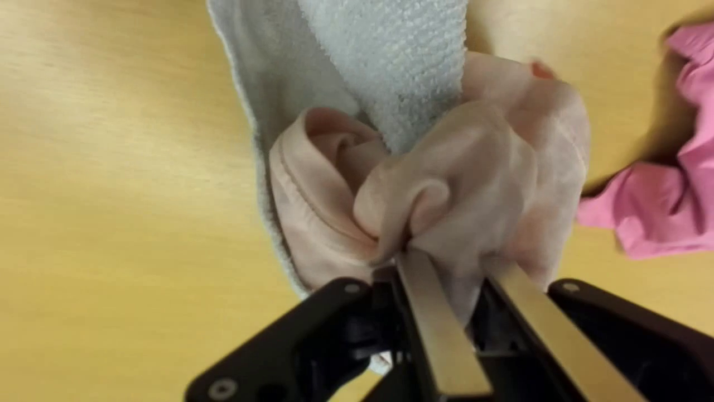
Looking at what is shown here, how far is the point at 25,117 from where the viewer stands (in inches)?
12.16

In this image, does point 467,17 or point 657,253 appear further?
point 657,253

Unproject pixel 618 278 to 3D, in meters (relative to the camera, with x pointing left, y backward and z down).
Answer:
(-0.311, -0.490, 0.090)

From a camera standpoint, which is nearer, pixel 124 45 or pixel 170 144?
pixel 124 45

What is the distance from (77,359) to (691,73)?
2.269ft

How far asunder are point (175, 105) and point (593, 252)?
444 mm

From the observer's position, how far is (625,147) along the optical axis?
36.4 cm

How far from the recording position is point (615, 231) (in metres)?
0.429

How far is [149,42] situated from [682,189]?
0.432m

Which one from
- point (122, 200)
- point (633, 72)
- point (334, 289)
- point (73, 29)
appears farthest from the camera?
point (122, 200)

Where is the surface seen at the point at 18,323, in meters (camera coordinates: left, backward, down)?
(0.378, -0.455, 0.133)

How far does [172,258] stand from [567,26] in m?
0.401

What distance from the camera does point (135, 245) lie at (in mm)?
398

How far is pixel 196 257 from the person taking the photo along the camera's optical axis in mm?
416

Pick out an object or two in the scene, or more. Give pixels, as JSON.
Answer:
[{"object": "peach shirt", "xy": [479, 162]}, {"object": "towel", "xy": [399, 61]}]

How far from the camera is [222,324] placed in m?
0.489

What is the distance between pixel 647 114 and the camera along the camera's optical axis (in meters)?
0.343

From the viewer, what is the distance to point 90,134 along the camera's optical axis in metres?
0.322
